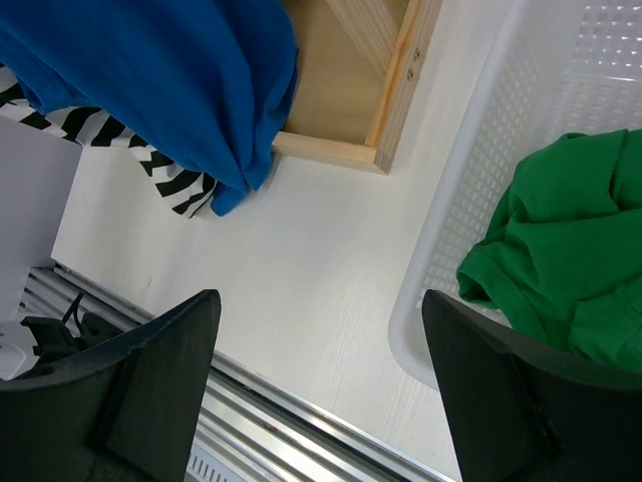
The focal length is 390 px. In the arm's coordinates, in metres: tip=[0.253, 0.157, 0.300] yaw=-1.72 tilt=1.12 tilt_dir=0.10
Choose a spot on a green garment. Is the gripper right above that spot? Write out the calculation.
Green garment: pixel (556, 263)
Where the gripper would land: (452, 310)
Error right in the picture ≈ 0.092 m
Error up in the picture ≈ 0.032 m
Picture right, in the arm's axes = (cos(yaw), sin(yaw)) = (cos(-1.72), sin(-1.72)) = (-0.149, -0.989)
Picture up, in the arm's axes = (-sin(yaw), cos(yaw)) = (0.989, -0.149)
Move = error right × picture right + error up × picture up = 0.092 × (-0.149, -0.989) + 0.032 × (0.989, -0.149) = (0.018, -0.096) m
Goal = tip + move = (0.253, 0.157) + (0.018, -0.096) = (0.271, 0.061) m
Distance to move = √(0.018² + (-0.096)²) = 0.098 m
Lined up (within 0.02 m)? 0.098 ≥ 0.02, so no
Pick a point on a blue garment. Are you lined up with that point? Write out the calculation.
Blue garment: pixel (197, 74)
Where the gripper would land: (452, 310)
Error right in the picture ≈ -0.218 m
Error up in the picture ≈ 0.247 m
Picture right, in the arm's axes = (cos(yaw), sin(yaw)) = (cos(-1.72), sin(-1.72)) = (-0.149, -0.989)
Picture up, in the arm's axes = (-sin(yaw), cos(yaw)) = (0.989, -0.149)
Move = error right × picture right + error up × picture up = -0.218 × (-0.149, -0.989) + 0.247 × (0.989, -0.149) = (0.277, 0.179) m
Goal = tip + move = (0.253, 0.157) + (0.277, 0.179) = (0.530, 0.336) m
Distance to move = √(0.277² + 0.179²) = 0.330 m
Lined up (within 0.02 m)? 0.330 ≥ 0.02, so no
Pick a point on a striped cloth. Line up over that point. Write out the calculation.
Striped cloth: pixel (85, 126)
Where the gripper would land: (452, 310)
Error right in the picture ≈ -0.330 m
Error up in the picture ≈ 0.196 m
Picture right, in the arm's axes = (cos(yaw), sin(yaw)) = (cos(-1.72), sin(-1.72)) = (-0.149, -0.989)
Picture up, in the arm's axes = (-sin(yaw), cos(yaw)) = (0.989, -0.149)
Move = error right × picture right + error up × picture up = -0.330 × (-0.149, -0.989) + 0.196 × (0.989, -0.149) = (0.243, 0.297) m
Goal = tip + move = (0.253, 0.157) + (0.243, 0.297) = (0.496, 0.454) m
Distance to move = √(0.243² + 0.297²) = 0.384 m
Already lined up (within 0.02 m)? 0.384 ≥ 0.02, so no
